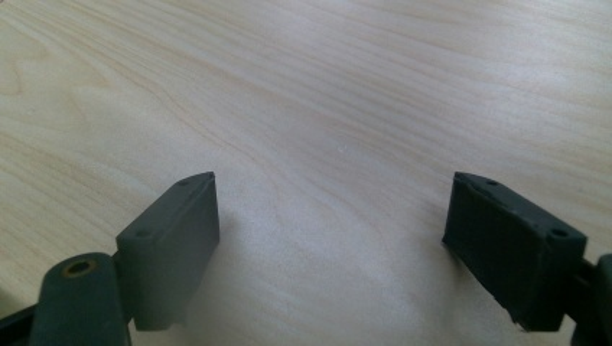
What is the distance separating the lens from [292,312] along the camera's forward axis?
92 mm

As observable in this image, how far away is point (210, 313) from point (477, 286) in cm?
8.1

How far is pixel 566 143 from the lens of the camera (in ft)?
0.396

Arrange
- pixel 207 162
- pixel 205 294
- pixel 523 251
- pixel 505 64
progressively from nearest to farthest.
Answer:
pixel 523 251 < pixel 205 294 < pixel 207 162 < pixel 505 64

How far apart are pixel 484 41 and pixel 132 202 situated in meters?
0.169

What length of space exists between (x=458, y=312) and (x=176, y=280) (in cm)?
7.9

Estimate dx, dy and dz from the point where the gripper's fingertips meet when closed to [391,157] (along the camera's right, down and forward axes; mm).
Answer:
(24, -12, 5)

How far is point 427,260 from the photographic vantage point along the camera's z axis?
99 mm

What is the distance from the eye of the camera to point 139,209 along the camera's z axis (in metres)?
0.108

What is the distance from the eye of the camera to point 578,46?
0.147m

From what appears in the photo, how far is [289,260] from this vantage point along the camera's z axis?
10.0 centimetres

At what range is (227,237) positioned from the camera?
0.339 feet

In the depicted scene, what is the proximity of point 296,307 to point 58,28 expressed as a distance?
0.177 m

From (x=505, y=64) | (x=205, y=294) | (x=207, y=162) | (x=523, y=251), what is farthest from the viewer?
(x=505, y=64)

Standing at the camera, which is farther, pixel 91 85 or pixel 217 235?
pixel 91 85

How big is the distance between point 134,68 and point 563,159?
0.595 ft

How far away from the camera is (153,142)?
0.122 metres

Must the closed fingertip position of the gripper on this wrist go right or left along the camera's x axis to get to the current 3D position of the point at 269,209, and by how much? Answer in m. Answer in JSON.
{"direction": "left", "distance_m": 0.021}

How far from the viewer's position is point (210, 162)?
0.117 metres

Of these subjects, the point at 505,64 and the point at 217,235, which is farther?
the point at 505,64

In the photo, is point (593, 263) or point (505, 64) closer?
point (593, 263)

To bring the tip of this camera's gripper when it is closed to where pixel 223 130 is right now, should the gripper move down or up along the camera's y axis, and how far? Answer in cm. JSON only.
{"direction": "up", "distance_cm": 2.3}

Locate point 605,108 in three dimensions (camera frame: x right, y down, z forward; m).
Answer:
(0.124, -0.026, 0.129)

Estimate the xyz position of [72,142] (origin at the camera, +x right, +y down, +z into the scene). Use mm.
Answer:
(-91, -12, 122)

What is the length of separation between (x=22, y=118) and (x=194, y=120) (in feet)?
0.233

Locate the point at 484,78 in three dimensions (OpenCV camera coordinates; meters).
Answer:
(0.079, -0.041, 0.138)

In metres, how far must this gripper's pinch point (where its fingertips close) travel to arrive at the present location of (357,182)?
0.010
